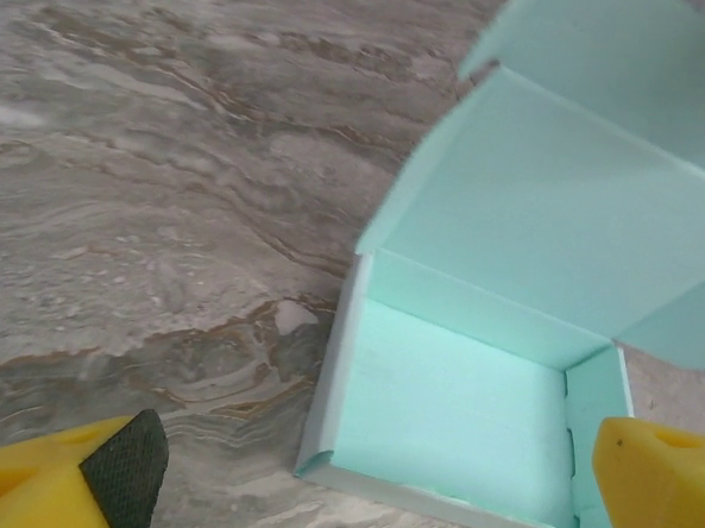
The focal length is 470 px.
(1) What left-right and up-down translation of the end effector aligns it with the paper box at (561, 220), leaving depth alone?
A: 78 mm to the right; 6 mm up B: 78 mm to the left; 6 mm up
Solution: A
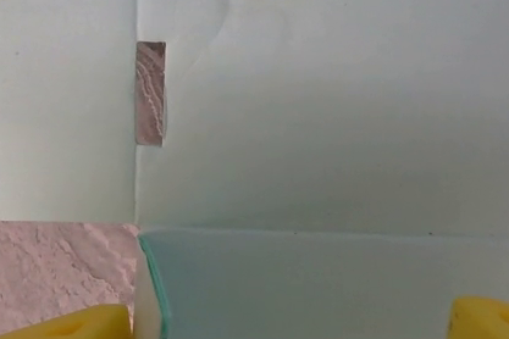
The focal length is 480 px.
(2) What left-right and up-down translation of the end effector aligns it with the box at (419, 42), leaving depth alone?
A: 33 mm to the left; 44 mm up B: 33 mm to the left; 44 mm down C: 33 mm to the right; 44 mm up D: 33 mm to the right; 44 mm down
Solution: C
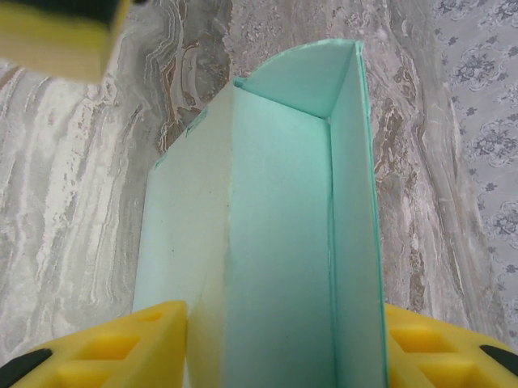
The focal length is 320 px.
(3) What left-right and up-down translation of the end effector aligns it with the box at (261, 229), leaving depth alone?
A: 1 mm to the left; 29 mm down B: 1 mm to the left; 29 mm up
Solution: B
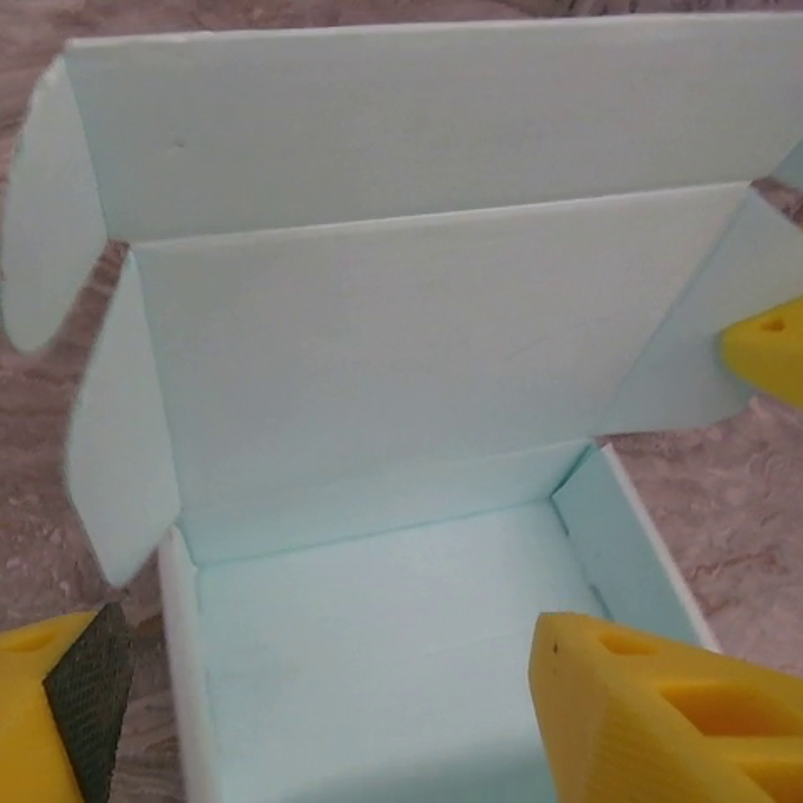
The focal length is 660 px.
(4) What left-right and up-down translation of the end effector aligns it with the paper box at (439, 255), leaving depth alone?
A: 24 mm to the left; 40 mm down B: 24 mm to the left; 40 mm up C: 24 mm to the right; 40 mm up D: 24 mm to the right; 40 mm down
Solution: C
